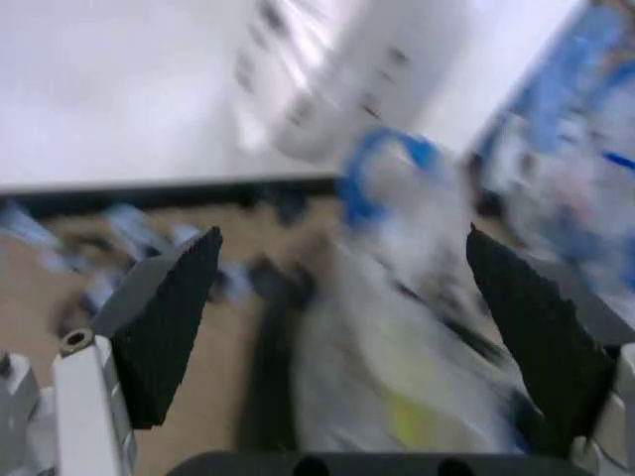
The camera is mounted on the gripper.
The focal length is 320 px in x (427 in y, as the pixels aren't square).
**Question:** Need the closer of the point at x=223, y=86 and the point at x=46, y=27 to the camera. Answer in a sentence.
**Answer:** From the camera's viewpoint, the closer of the point at x=223, y=86 and the point at x=46, y=27 is the point at x=46, y=27.

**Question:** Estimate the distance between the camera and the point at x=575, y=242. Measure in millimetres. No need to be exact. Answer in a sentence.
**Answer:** The distance between the camera and the point at x=575, y=242 comes out to 768 millimeters.

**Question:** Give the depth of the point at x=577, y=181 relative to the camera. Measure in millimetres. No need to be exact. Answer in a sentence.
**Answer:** From the viewpoint of this photo, the point at x=577, y=181 is 800 millimeters away.

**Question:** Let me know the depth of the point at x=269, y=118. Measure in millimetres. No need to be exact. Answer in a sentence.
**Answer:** The distance from the camera to the point at x=269, y=118 is 405 millimeters.

